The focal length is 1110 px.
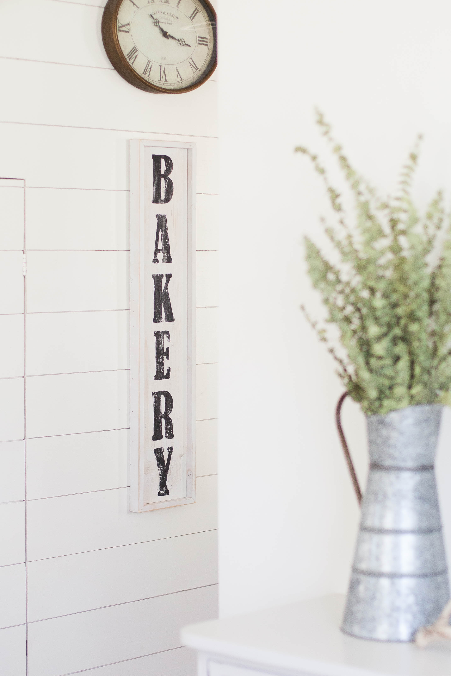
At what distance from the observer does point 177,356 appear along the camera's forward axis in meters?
3.69

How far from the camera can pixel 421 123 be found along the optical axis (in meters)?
2.19

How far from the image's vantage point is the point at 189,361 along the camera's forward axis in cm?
372

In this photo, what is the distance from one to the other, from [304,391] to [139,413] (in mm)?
1293

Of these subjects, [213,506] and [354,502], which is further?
[213,506]

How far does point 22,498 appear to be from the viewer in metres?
3.38

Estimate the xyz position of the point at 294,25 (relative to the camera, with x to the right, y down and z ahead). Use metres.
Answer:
(0.15, -0.66, 2.37)

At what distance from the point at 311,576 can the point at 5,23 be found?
1926 mm

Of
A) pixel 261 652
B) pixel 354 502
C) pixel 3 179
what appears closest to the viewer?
pixel 261 652

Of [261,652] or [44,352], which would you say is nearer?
[261,652]

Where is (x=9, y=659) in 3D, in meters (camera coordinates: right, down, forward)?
(-0.65, 0.97, 3.35)

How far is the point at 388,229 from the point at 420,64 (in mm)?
334

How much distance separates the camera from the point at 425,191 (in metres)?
2.18

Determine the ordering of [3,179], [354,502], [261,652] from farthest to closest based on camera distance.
[3,179] → [354,502] → [261,652]

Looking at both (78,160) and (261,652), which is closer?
(261,652)

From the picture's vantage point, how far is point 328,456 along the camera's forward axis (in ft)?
7.77

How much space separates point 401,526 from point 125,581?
1846mm

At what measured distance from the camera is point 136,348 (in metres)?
3.60

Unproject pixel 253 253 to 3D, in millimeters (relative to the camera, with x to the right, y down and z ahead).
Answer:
(61, -187, 2452)

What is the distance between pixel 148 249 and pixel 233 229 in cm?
116

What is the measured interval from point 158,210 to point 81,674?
151 cm

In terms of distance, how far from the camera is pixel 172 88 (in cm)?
364

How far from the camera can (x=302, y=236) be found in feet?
7.88
